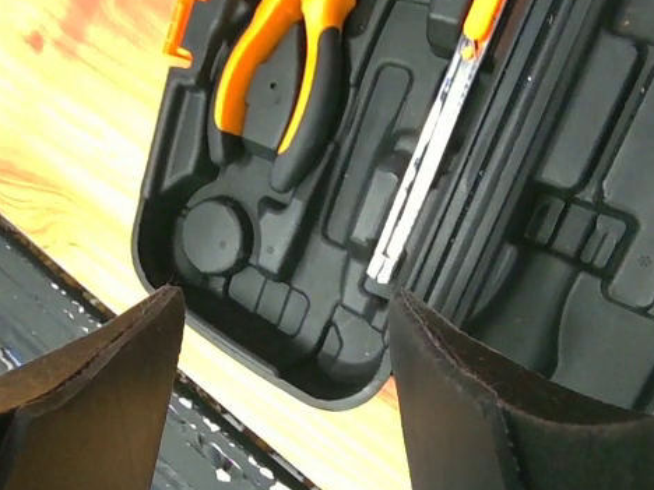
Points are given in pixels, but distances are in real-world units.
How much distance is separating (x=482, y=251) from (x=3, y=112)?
32.8cm

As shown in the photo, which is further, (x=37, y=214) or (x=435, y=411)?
(x=37, y=214)

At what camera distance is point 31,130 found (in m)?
0.340

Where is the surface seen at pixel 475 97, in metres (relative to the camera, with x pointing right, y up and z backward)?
(0.054, 0.054, -0.197)

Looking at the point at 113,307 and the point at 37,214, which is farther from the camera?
the point at 37,214

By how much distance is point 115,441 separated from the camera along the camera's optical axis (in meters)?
0.098

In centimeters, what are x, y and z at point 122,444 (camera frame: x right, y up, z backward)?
(-3.9, -3.8, -10.3)

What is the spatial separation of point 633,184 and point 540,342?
0.062 m

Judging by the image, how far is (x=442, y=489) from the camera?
95 mm

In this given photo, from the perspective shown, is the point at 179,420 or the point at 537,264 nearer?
the point at 537,264

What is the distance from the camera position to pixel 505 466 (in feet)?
0.216

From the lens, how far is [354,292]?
226 mm

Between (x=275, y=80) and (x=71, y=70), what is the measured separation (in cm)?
16.2

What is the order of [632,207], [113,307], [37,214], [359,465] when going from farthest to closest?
[37,214], [113,307], [359,465], [632,207]

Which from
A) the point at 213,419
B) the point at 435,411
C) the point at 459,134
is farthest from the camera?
the point at 213,419

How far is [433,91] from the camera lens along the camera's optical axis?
0.216 metres

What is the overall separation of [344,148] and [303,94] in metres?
0.030

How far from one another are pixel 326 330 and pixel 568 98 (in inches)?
5.32

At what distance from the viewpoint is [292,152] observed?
0.737 feet

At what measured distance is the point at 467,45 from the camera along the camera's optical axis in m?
0.193

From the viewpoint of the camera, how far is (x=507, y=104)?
184mm

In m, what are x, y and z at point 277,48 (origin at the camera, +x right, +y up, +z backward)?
(-0.022, 0.086, -0.233)
